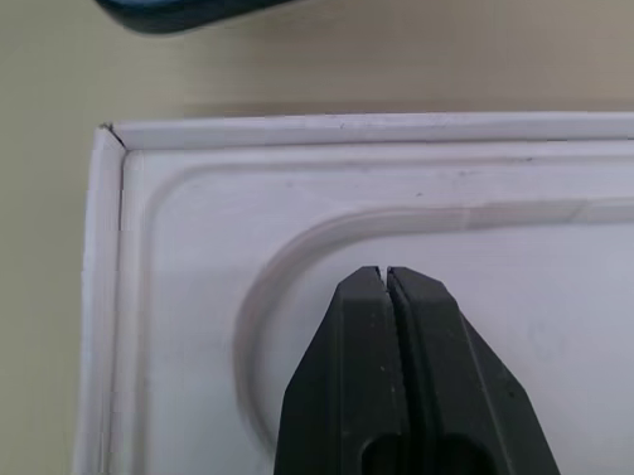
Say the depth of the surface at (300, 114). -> Roughly 13.0 centimeters
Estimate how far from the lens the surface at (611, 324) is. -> Roughly 10.7 centimeters
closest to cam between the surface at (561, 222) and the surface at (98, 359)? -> The surface at (98, 359)
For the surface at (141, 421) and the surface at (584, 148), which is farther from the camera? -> The surface at (584, 148)
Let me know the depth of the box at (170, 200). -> Roughly 10.6 centimeters
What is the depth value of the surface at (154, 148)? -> Roughly 10.7 centimeters
